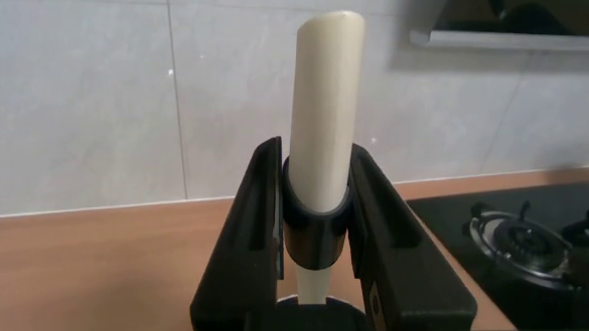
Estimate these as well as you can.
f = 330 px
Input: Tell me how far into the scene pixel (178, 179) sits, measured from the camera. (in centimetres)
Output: 72.1
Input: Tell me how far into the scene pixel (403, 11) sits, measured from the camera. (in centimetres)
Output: 63.8
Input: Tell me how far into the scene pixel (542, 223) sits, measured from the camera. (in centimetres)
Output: 80.3
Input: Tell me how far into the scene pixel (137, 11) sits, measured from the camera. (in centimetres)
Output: 52.4
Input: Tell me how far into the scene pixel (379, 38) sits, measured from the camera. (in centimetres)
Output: 65.4
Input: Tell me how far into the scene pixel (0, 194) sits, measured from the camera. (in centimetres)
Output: 63.1
